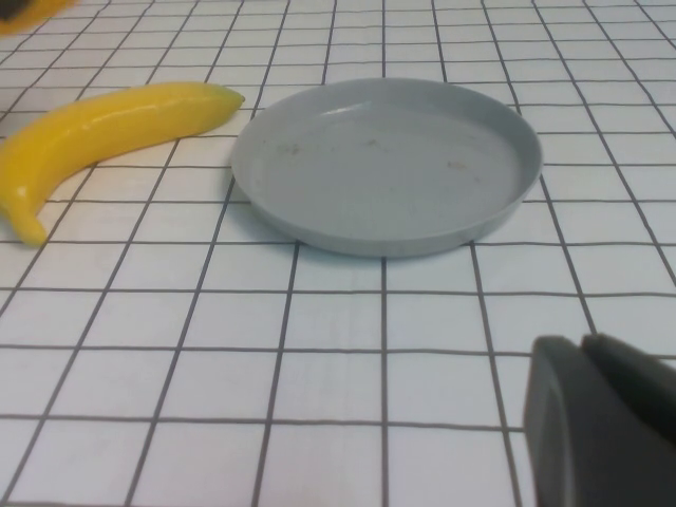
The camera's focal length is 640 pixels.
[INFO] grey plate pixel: (386, 163)
